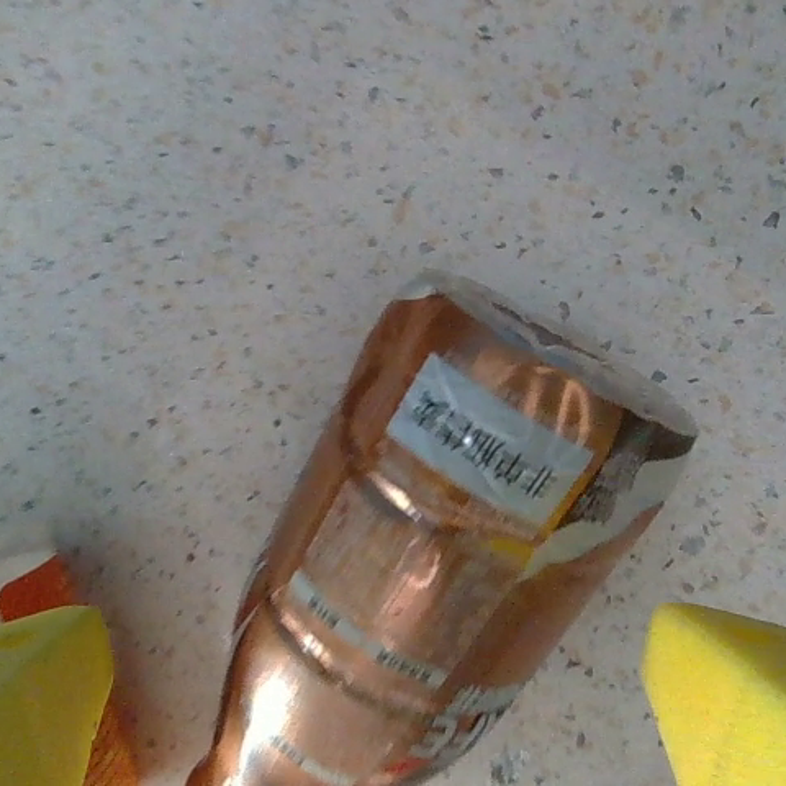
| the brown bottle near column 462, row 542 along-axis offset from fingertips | 9 mm. |
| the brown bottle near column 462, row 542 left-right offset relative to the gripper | 13 mm to the right. |
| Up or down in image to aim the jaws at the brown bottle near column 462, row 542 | Up. |
